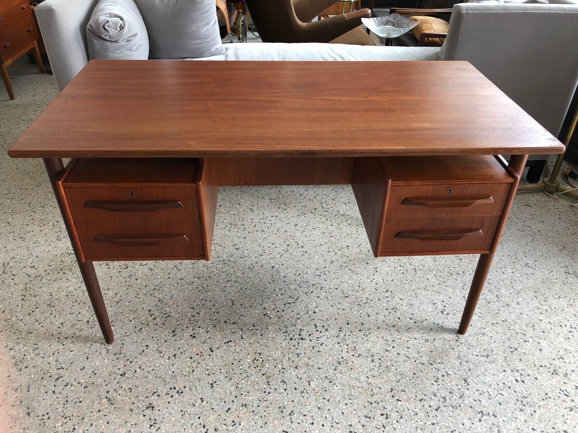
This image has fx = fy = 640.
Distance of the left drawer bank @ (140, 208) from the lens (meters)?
About 1.76 m from the camera.
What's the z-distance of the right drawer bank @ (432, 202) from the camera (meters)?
Roughly 1.80 m.
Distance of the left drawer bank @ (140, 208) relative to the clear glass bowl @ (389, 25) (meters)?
Roughly 2.24 m.
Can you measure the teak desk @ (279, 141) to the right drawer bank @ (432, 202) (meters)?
It's about 0.47 m.
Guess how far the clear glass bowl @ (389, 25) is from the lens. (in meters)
The clear glass bowl @ (389, 25) sits about 3.51 m away.
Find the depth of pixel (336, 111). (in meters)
I'd estimate 1.83 m.
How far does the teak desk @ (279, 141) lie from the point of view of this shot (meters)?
About 1.69 m.
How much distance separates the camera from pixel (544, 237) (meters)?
2.52 m, roughly.
